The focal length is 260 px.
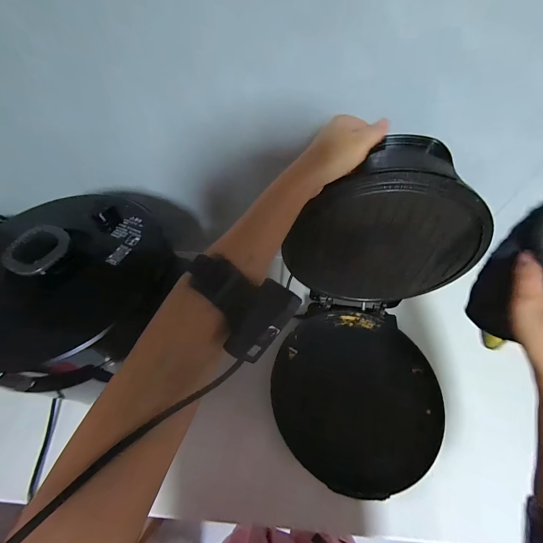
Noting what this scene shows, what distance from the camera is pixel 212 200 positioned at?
53.2cm

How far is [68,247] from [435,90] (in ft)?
2.895

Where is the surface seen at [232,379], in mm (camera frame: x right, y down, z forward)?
(-88, 246, 597)

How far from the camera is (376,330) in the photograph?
20.10 inches

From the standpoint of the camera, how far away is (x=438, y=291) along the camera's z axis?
55.3 cm

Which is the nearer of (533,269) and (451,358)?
(533,269)

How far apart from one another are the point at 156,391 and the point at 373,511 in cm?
44.5

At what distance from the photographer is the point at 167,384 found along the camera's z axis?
20.2 centimetres

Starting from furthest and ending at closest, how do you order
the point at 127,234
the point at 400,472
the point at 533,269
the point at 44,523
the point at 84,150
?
the point at 84,150 > the point at 400,472 > the point at 127,234 > the point at 533,269 > the point at 44,523

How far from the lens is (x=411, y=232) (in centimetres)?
35.0

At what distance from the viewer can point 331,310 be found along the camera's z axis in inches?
20.72

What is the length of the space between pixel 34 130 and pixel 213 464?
32.96 inches

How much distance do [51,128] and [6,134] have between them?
11.9 cm

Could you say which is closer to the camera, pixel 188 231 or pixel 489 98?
pixel 188 231

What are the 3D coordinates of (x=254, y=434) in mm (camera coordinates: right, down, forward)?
(-39, 377, 605)

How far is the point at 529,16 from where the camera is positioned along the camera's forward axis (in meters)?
0.532

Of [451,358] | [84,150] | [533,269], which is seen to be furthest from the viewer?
[84,150]

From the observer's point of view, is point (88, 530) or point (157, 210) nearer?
point (88, 530)

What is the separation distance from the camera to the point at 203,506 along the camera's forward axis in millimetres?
517

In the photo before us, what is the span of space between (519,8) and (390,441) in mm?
878

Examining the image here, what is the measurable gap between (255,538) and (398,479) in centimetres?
29.8

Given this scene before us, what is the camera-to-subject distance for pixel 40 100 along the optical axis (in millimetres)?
582

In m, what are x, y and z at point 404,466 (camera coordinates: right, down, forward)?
(0.202, 0.296, 0.397)
